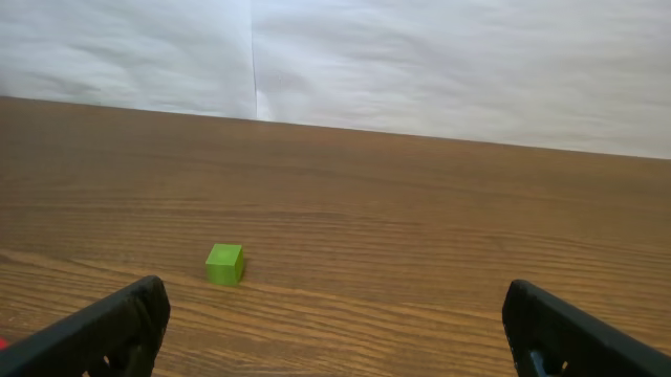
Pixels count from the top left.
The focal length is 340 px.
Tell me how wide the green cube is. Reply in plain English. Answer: Measured across, the green cube comes to 0.033 m.
